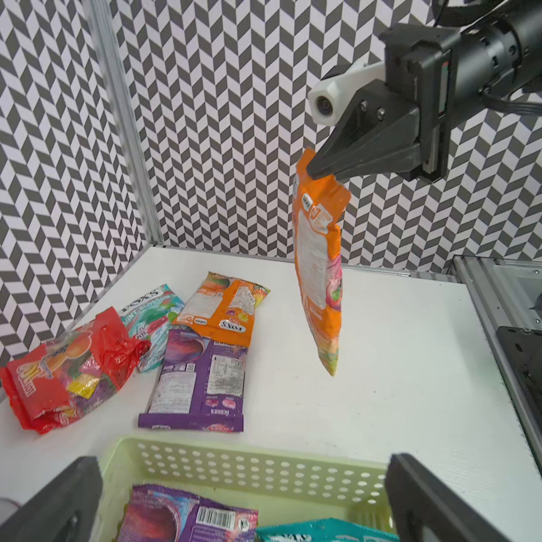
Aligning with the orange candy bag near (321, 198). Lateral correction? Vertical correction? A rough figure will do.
right by 77 mm and up by 38 mm
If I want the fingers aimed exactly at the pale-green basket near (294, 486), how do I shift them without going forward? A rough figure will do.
right by 64 mm and down by 210 mm
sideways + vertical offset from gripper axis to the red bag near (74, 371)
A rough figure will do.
left by 205 mm and down by 184 mm
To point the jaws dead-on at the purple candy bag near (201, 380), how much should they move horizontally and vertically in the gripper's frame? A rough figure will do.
left by 39 mm and down by 215 mm
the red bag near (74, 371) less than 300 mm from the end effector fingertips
no
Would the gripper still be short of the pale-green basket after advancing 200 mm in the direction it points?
no
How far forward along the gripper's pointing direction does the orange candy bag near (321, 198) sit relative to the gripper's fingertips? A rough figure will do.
193 mm
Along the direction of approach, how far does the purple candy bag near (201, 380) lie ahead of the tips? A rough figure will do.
269 mm
